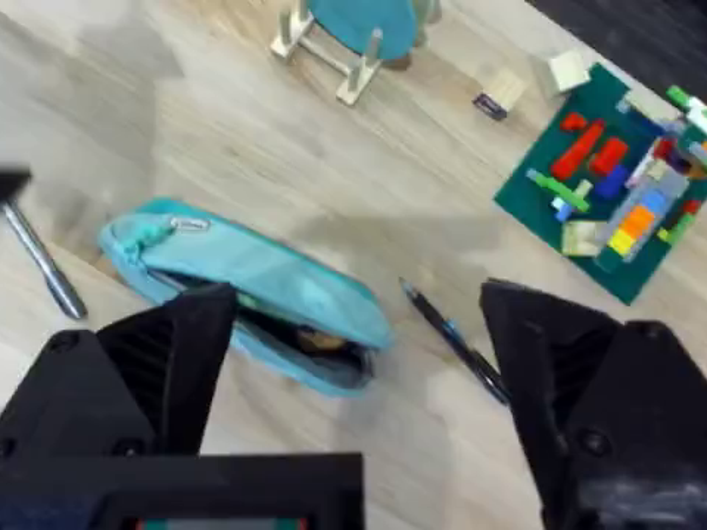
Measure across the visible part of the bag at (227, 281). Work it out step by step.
Actual size: about 22.8 cm
Endpoints: (109, 224), (375, 354)
Size in the image = sqrt((375 - 109)^2 + (354 - 224)^2) = 296 px
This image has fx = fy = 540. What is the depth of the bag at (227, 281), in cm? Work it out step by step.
Depth = focal length * actual size / size in the image = 540 * 22.8 / 296 = 41.6 cm
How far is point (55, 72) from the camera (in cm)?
45.0
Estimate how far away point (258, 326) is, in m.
0.430
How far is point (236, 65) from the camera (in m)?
0.463
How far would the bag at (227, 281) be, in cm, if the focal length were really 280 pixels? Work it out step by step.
Depth = focal length * actual size / size in the image = 280 * 22.8 / 296 = 21.6 cm
